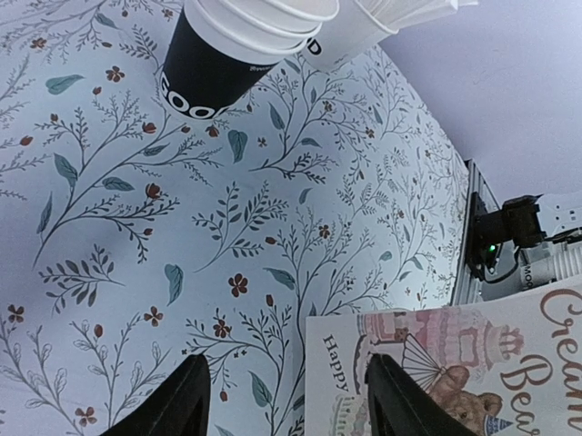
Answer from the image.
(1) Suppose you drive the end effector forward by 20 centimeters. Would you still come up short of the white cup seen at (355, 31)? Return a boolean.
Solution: True
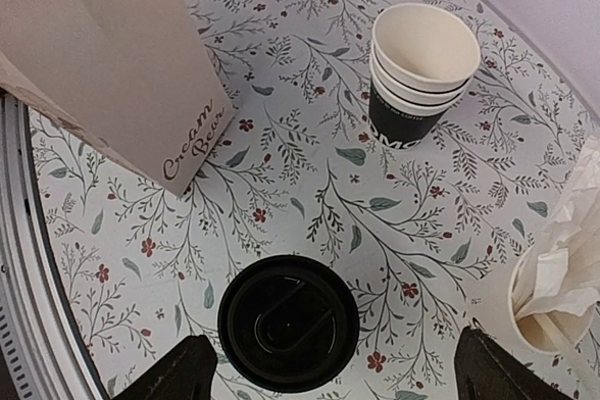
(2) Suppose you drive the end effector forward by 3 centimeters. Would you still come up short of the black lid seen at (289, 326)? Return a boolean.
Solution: True
